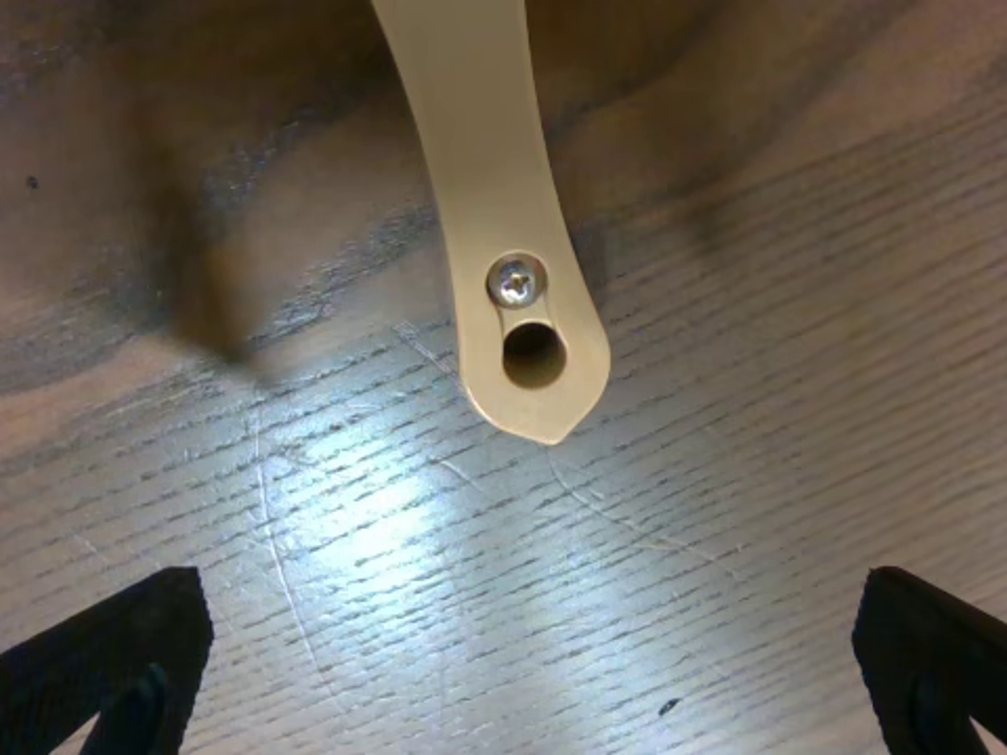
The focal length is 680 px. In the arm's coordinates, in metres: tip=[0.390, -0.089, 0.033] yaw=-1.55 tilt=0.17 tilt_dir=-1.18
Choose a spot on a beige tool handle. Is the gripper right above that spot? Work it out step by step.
Beige tool handle: pixel (536, 359)
Where the gripper would land: (492, 471)
Gap right in the image: about 0.007 m
Gap up in the image: about 0.028 m
Image right, in the arm's axes = (cos(yaw), sin(yaw)) = (cos(-1.55), sin(-1.55)) = (0.021, -1.000)
Image up, in the arm's axes = (-sin(yaw), cos(yaw)) = (1.000, 0.021)
Move = gap right * image right + gap up * image up = 0.007 * (0.021, -1.000) + 0.028 * (1.000, 0.021) = (0.028, -0.006) m
Target = tip + move = (0.390, -0.089) + (0.028, -0.006) = (0.418, -0.095) m
Distance to move = sqrt(0.028^2 + (-0.006)^2) = 0.029 m
Lined up (within 0.02 m)? 0.029 >= 0.02, so no
